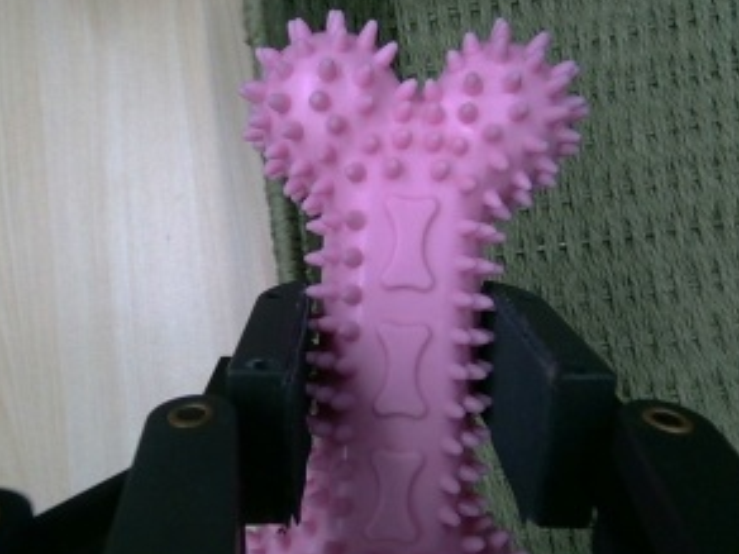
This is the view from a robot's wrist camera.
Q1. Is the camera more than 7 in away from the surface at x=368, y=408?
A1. No.

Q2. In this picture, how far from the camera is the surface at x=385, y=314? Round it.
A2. 8 cm or so.

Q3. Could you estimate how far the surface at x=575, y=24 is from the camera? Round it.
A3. It's about 29 cm away.

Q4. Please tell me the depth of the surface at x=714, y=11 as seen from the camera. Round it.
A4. It's roughly 29 cm from the lens.

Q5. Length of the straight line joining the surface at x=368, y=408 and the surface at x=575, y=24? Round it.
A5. About 28 cm apart.

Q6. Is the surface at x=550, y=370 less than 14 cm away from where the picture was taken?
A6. Yes.

